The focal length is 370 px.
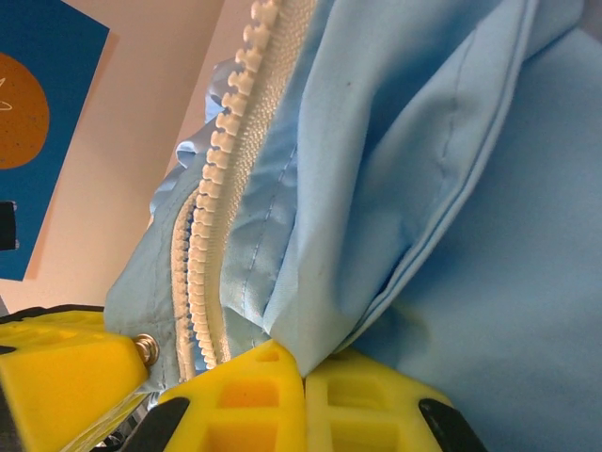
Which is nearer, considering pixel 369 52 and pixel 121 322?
pixel 369 52

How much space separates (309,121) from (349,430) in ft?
0.19

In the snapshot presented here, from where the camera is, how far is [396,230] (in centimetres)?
7.6

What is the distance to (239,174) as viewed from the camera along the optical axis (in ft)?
0.34

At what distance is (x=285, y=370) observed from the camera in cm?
7.4

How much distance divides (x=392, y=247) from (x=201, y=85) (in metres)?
0.58

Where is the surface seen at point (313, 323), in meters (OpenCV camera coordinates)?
(0.003, 0.020, 0.074)

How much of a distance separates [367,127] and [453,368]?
5.1cm

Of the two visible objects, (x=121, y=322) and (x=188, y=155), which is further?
(x=188, y=155)

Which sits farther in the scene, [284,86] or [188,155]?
[188,155]

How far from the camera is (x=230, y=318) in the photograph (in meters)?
0.11

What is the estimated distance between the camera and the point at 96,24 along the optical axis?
56.8cm

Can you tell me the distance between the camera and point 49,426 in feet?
0.34

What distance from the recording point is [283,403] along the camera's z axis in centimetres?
6.3

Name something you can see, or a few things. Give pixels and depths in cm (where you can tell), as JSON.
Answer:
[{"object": "jacket", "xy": [488, 235]}, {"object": "zipper teeth", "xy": [218, 188], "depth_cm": 10.4}]

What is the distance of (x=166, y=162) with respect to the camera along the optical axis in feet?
2.15

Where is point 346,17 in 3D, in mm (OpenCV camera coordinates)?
(10, -43, 75)
